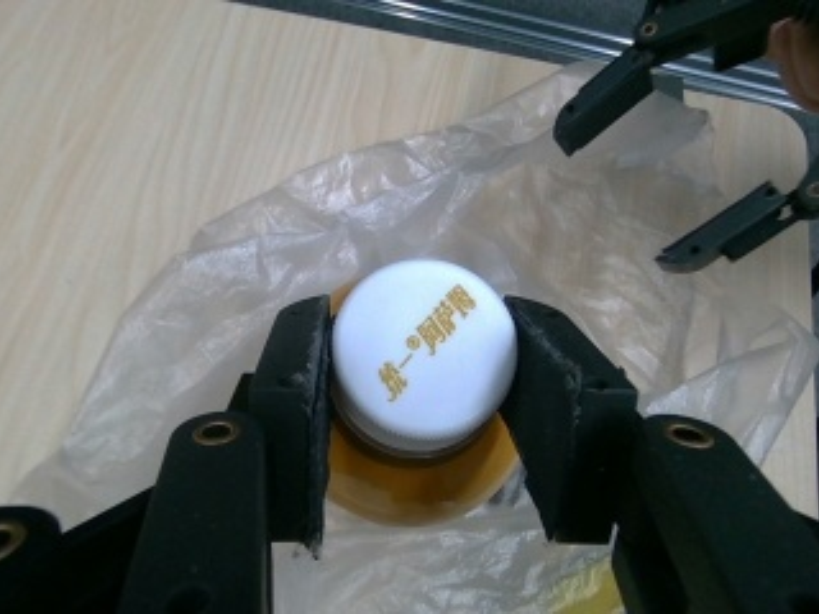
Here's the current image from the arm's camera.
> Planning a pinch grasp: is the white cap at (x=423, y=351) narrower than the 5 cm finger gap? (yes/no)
yes
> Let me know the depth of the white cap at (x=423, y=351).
0.092 m
